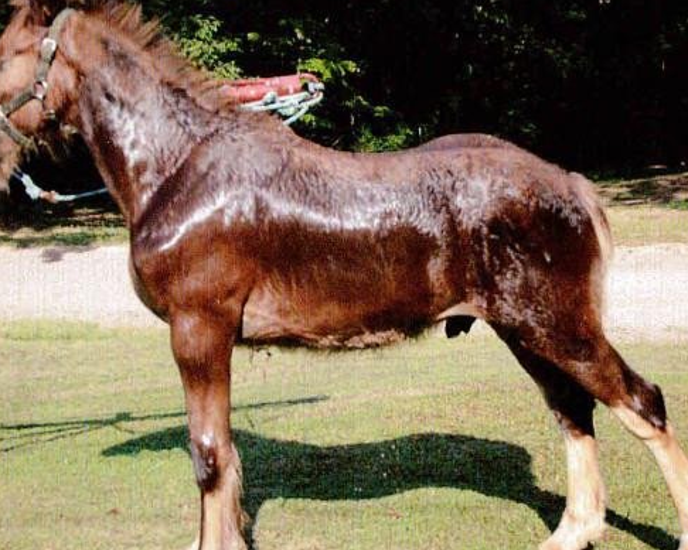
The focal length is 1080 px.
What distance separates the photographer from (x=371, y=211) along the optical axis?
533cm

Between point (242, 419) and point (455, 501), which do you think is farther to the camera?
point (242, 419)

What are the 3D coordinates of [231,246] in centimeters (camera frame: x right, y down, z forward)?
(-55, -14, 530)

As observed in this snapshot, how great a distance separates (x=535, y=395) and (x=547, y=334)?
4.18m

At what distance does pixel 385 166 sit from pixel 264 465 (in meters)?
3.02

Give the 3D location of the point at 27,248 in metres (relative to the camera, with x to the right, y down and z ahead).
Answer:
(-6.76, -0.57, 23.04)

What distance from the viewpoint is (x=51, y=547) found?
243 inches

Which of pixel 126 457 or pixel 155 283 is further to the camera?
pixel 126 457

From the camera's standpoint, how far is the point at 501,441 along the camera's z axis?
26.6 ft

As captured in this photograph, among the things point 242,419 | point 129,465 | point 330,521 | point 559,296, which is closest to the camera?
point 559,296

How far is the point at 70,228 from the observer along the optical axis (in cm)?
2746

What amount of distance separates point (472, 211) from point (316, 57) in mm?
25595

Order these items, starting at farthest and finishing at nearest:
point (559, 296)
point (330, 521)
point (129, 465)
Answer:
point (129, 465), point (330, 521), point (559, 296)

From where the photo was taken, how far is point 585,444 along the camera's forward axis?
19.5 ft

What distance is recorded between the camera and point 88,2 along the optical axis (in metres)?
5.61

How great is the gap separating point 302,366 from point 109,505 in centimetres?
561

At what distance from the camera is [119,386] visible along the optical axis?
37.9 ft

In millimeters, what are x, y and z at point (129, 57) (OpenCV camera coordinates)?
(-1104, -1122, 5571)

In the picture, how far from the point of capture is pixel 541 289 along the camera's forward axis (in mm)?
5294

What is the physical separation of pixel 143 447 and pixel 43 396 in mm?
3231

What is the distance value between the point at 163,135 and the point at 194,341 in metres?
1.09

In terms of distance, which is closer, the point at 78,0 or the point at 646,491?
the point at 78,0

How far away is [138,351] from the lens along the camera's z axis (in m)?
13.8
